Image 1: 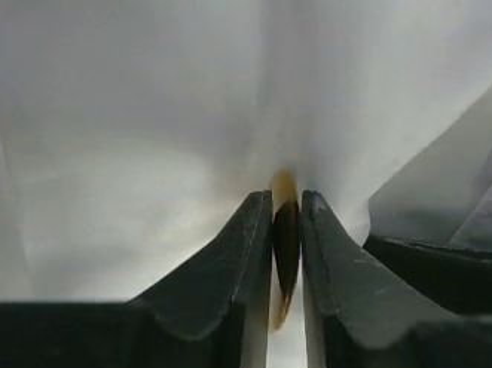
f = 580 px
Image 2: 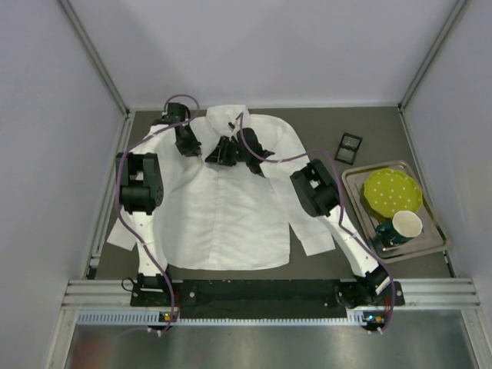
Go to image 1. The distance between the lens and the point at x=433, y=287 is 18.5 centimetres.
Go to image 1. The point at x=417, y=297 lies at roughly 8.1 centimetres from the camera.
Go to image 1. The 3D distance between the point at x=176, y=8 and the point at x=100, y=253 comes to 7.3 centimetres.
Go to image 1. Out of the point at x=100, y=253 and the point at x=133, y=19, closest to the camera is the point at x=133, y=19.
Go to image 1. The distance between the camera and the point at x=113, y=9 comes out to 13.3 centimetres.
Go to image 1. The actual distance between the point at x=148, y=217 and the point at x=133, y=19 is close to 5.7 centimetres.
